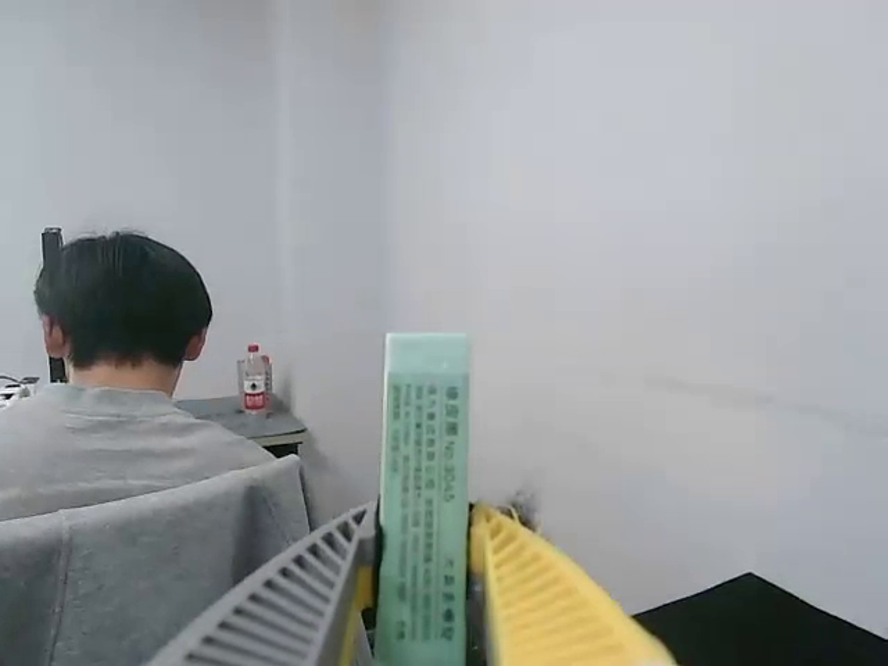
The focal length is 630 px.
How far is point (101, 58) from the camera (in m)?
1.80
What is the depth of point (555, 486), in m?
1.24
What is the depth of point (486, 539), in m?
0.13
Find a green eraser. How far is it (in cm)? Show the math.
Position in the image: (423, 496)
Edges: (381, 499), (467, 500)
Size in pixels = √((467 − 381)² + (500 − 499)²) = 86 px
Physical size ≈ 1.9 cm
Depth = focal length × physical size ÷ size in pixels = 630 × 1.9 ÷ 86 = 13.9 cm
